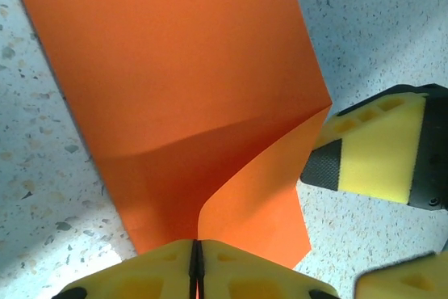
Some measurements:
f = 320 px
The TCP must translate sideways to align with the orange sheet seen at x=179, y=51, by 0.8 cm left.
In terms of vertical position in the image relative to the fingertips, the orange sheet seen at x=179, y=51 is further up.
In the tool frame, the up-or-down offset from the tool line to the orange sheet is 4.7 cm up.
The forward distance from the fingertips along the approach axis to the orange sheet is 6.4 cm.
